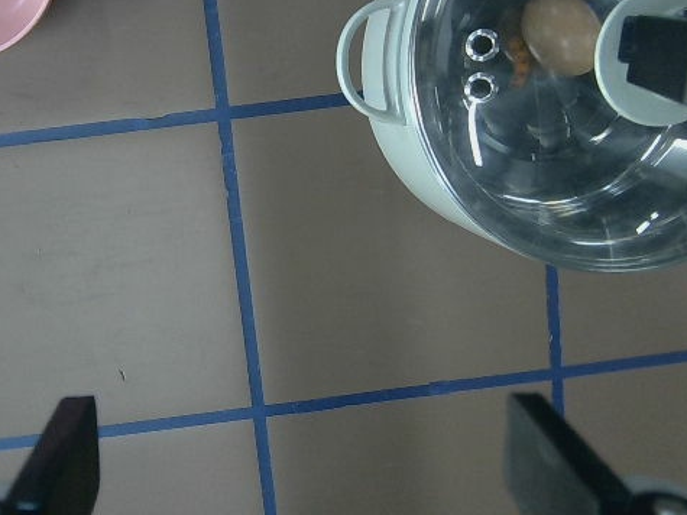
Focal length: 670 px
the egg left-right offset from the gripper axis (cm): right by 18.5
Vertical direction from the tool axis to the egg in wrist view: up
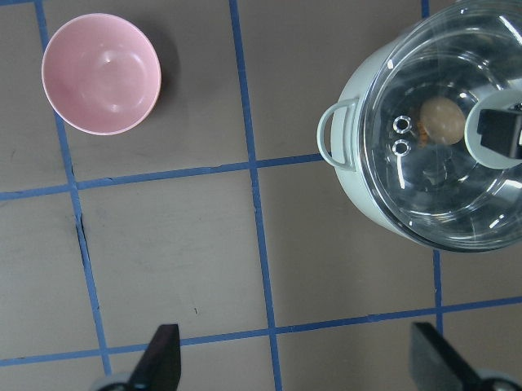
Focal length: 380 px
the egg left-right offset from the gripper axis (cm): right by 18.8
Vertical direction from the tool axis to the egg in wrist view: up
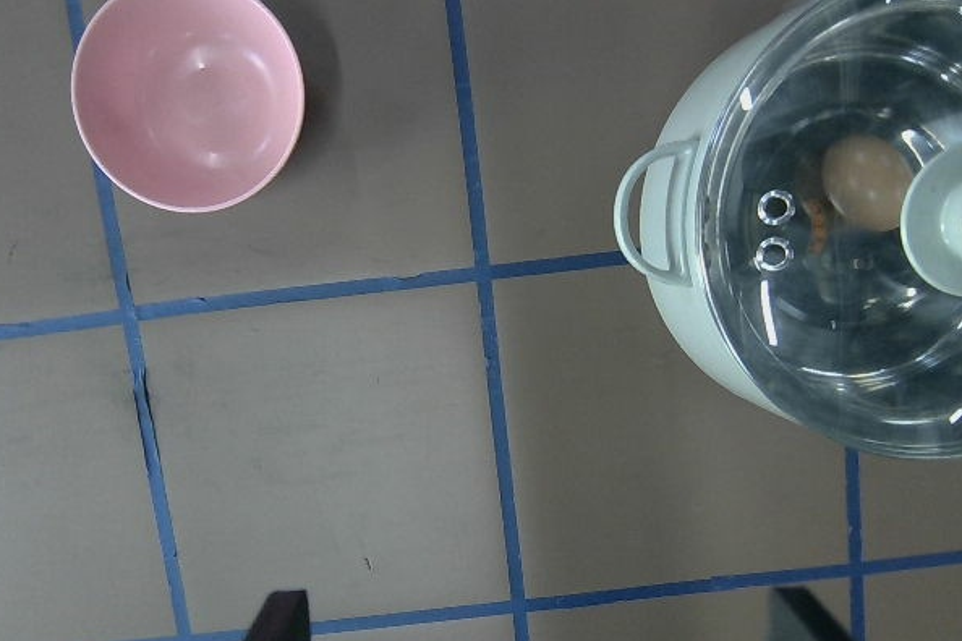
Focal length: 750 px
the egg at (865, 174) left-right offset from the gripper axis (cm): right by 20.2
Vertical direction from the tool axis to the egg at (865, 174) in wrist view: up
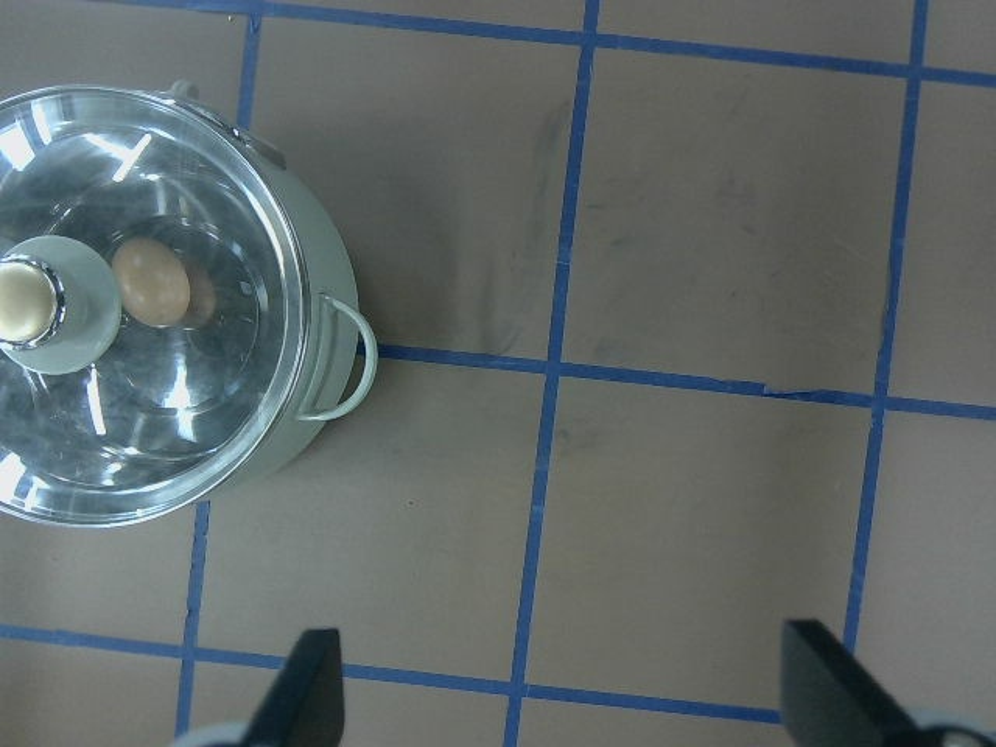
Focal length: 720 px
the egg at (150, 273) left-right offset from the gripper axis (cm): left by 23.1
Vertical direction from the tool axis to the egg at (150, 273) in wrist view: up
